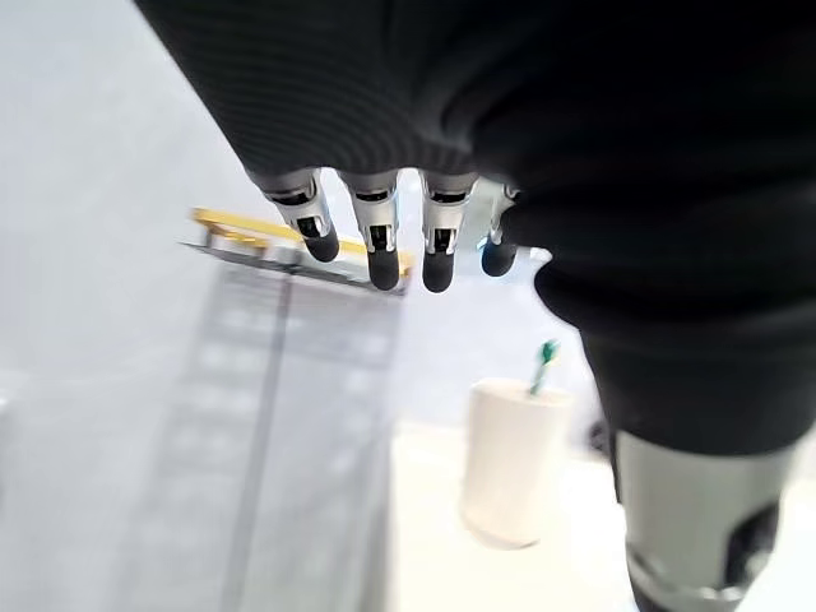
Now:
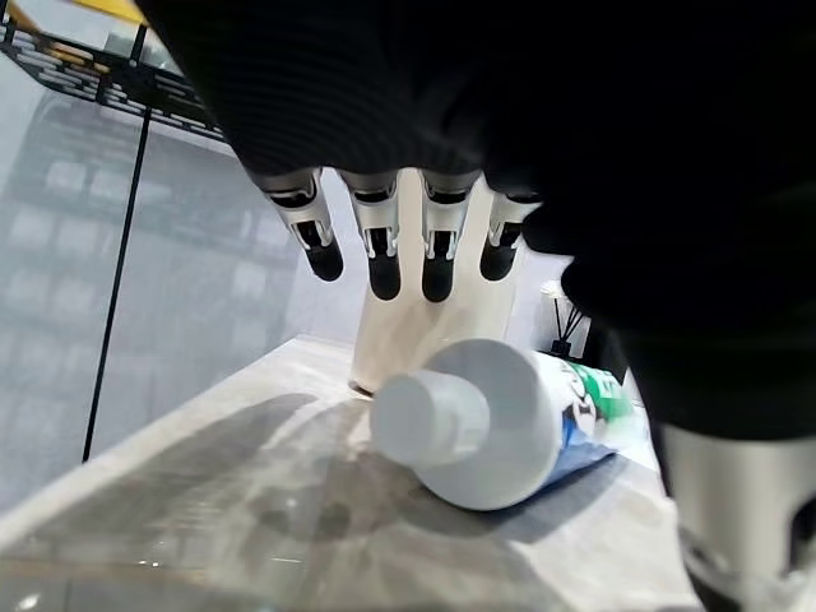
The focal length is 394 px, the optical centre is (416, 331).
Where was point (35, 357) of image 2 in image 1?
[218, 448]
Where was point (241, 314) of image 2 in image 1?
[355, 409]
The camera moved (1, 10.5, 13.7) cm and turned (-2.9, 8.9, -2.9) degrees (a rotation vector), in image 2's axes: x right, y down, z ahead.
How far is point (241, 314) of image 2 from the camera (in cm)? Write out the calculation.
Match in image 1: (355, 409)
Lens distortion: small
Corrected for the turn = (355, 409) rotated by (2.9, -8.9, 2.9) degrees = (288, 386)
Shift in y = 386 − 314 = 72 px
Pixels from centre = 386 − 331 = 55 px
Depth = (focal length × move down − pixels from centre × move ahead) / shift = (394 × 10.5 − 55 × 13.7) / 72 = (4137 − 753.5) / 72 = 3383.5 / 72 = 47.0 cm
